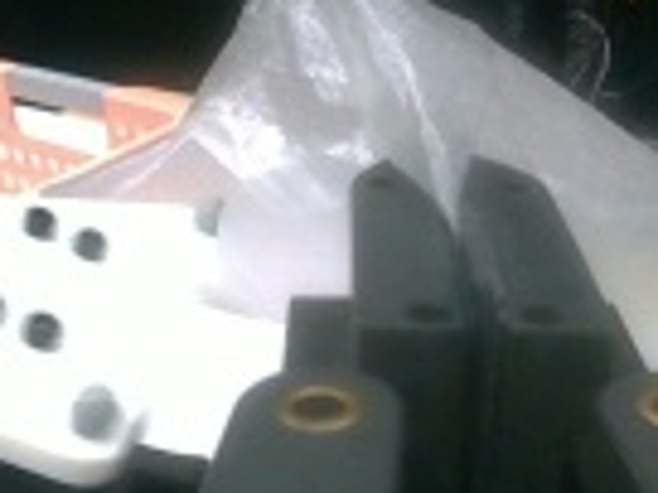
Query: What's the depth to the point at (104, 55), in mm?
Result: 1511 millimetres
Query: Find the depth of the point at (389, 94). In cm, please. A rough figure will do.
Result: 12 centimetres
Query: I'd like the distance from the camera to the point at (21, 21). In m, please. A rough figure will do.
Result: 1.41 metres
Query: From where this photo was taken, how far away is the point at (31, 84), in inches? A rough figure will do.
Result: 20 inches
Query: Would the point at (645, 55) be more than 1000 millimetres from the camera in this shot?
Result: yes
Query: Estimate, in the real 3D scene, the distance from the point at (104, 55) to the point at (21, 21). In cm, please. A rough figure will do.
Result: 14 centimetres
